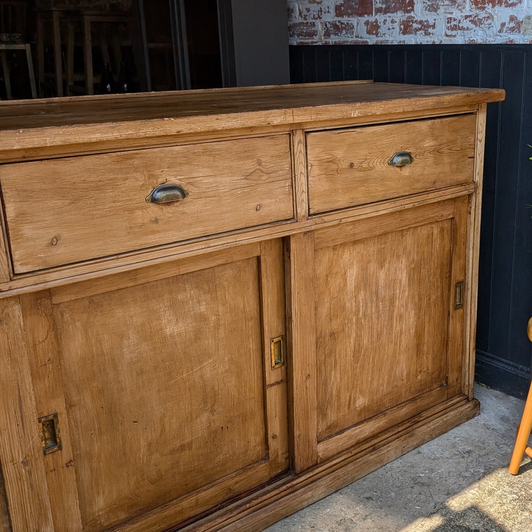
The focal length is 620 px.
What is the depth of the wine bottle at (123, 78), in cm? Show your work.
Edge pixels: (123, 60), (122, 92)
True size ≈ 12.9 cm
Size in the image = sqrt((123 - 122)^2 + (92 - 60)^2) = 32 px
Distance = focal length * true size / size in the image = 620 * 12.9 / 32 = 249.9 cm
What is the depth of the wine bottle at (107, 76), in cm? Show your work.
Edge pixels: (108, 62), (107, 93)
True size ≈ 12.4 cm
Size in the image = sqrt((108 - 107)^2 + (93 - 62)^2) = 31 px
Distance = focal length * true size / size in the image = 620 * 12.4 / 31 = 248.0 cm
